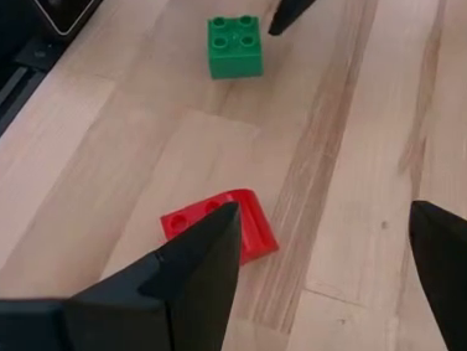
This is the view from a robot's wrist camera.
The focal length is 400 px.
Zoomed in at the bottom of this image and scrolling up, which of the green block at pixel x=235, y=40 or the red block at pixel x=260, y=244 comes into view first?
the red block

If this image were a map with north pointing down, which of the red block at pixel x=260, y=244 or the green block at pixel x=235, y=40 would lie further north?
the red block

